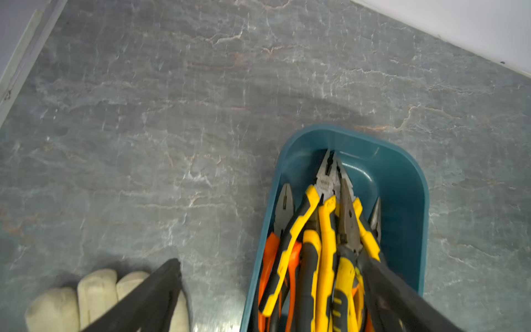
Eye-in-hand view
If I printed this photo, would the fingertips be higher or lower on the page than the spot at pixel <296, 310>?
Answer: In the photo, the fingertips appear higher than the spot at pixel <296, 310>.
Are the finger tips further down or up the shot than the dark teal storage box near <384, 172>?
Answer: The finger tips are further down in the shot.
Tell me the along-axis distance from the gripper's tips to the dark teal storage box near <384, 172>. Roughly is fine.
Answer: Still 0.14 metres.
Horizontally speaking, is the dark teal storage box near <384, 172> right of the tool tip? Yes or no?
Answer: yes
